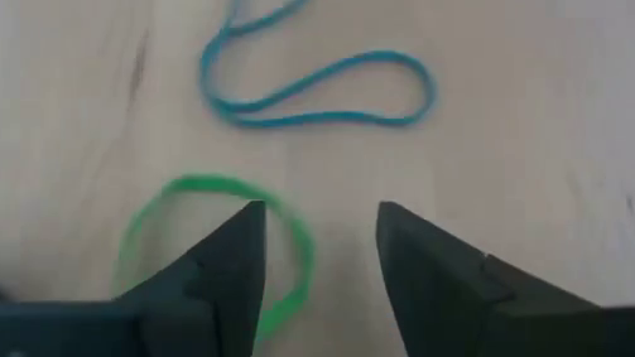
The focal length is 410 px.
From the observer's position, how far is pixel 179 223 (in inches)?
4.73

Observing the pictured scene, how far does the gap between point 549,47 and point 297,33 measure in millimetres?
94

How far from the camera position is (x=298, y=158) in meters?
0.131

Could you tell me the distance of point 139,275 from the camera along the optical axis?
11.5 cm

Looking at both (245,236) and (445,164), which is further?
(445,164)

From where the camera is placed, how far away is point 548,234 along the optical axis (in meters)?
0.137

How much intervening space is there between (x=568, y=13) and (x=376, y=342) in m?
0.143

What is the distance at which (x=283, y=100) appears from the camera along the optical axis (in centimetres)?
13.6

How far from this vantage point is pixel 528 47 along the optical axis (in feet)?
0.512

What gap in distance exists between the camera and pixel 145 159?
0.124 metres

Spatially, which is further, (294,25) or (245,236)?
(294,25)

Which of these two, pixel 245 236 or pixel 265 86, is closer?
pixel 245 236

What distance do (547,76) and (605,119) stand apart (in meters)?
0.025

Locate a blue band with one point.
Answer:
(309, 81)

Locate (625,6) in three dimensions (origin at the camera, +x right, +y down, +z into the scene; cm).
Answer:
(12.0, -6.8, 16.8)

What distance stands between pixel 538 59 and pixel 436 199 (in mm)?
69

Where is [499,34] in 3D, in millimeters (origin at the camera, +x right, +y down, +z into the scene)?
(67, -54, 156)

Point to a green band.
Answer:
(169, 210)

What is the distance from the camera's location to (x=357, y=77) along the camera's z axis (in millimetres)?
142
